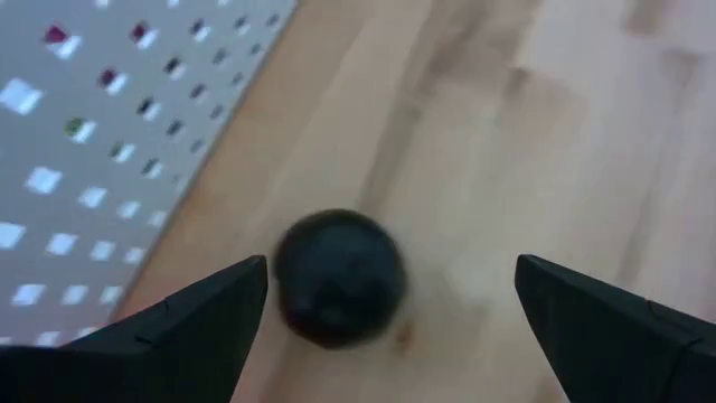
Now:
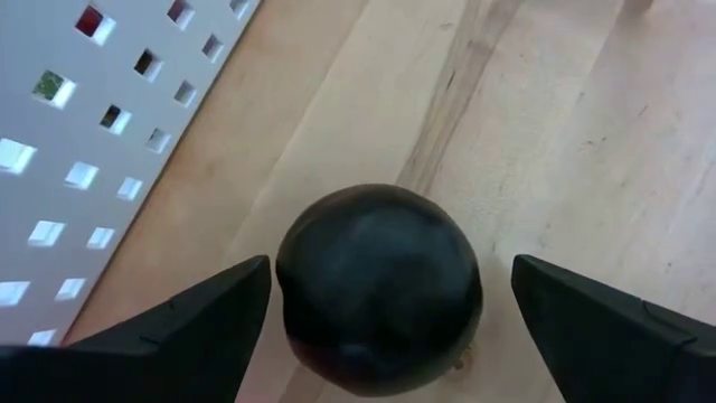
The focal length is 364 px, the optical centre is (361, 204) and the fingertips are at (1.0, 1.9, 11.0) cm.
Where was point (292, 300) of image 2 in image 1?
[283, 288]
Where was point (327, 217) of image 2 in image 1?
[299, 235]
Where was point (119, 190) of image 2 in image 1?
[148, 220]
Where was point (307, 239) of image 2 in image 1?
[286, 250]
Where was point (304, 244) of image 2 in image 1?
[284, 254]
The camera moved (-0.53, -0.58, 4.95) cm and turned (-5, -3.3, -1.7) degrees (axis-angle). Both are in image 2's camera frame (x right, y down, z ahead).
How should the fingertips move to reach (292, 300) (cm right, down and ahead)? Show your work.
Same point in image 1: (283, 288)
Lens distortion: small
Without the rotation = (283, 288) rotated by (5, 3.3, 1.7) degrees = (304, 252)
Disparity in y = 252 - 300 = -48 px
Pixels from centre = 252 - 204 = 48 px
Depth = (focal length × move down - pixels from centre × move ahead) / disparity = (364 × (-0.58) - 48 × 4.95) / (-48) = (-211.12 - 237.6) / (-48) = -448.72 / (-48) = 9.3 cm
Right of the camera = (x - centre x) × depth / focal length = (292 - 361) × 9.3 / 364 = -1.8 cm
Down from the camera = (y - centre y) × depth / focal length = (300 - 204) × 9.3 / 364 = 2.5 cm
Offset = (right, down, depth) - fingertips = (-1.8, 2.5, 9.3) - (1.0, 1.9, 11.0) = (-2.8, 0.6, -1.7) cm
Would closing now pinch that exact spot? maybe
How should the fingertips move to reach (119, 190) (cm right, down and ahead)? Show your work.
Same point in image 1: (148, 220)
Lens distortion: small
Without the rotation = (148, 220) rotated by (5, 3.3, 1.7) degrees = (175, 182)
Disparity in x = 175 - 119 = 56 px
Pixels from centre = 175 - 361 = -186 px
Depth = (focal length × move right - pixels from centre × move ahead) / disparity = (364 × (-0.53) - (-186) × 4.95) / 56 = (-192.92 - (-920.7)) / 56 = 727.78 / 56 = 13.0 cm
Right of the camera ≈ -8.8 cm
Down from the camera ≈ -0.5 cm
Offset = (right, down, depth) - fingertips = (-8.8, -0.5, 13.0) - (1.0, 1.9, 11.0) = (-9.8, -2.4, 2.0) cm
Would closing now pinch that exact spot? no
